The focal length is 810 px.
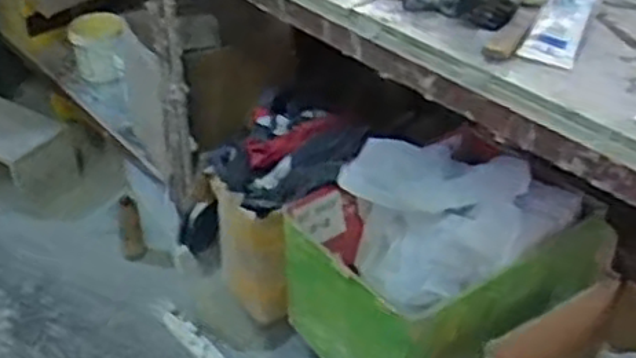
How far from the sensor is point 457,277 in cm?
138.5

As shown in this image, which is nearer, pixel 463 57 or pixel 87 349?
pixel 463 57

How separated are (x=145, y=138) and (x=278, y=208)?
73.9 centimetres

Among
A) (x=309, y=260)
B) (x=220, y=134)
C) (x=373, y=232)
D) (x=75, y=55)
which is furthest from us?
(x=75, y=55)

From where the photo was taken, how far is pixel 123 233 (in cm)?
223.1

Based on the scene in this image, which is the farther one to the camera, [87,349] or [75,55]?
[75,55]

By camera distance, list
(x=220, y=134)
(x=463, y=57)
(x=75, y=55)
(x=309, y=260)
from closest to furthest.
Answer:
(x=463, y=57), (x=309, y=260), (x=220, y=134), (x=75, y=55)

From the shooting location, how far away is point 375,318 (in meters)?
1.280

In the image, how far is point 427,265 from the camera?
1.409 metres

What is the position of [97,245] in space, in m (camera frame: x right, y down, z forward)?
(-0.634, 0.192, 2.278)

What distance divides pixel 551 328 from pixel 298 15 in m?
0.607

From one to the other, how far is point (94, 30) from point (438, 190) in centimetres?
135.1

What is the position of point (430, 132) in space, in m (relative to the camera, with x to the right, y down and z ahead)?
(0.269, -0.112, 2.049)

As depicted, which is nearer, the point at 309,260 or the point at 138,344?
the point at 309,260

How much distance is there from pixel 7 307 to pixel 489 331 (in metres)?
1.349

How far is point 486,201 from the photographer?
1371 mm

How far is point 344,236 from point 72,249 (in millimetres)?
1057

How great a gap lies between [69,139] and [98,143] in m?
0.104

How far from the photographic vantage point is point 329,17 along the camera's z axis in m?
1.170

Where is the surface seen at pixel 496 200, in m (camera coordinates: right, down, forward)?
(0.285, 0.035, 1.372)

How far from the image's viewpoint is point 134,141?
84.77 inches

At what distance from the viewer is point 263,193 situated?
1.582 metres

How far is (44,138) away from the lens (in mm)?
2464
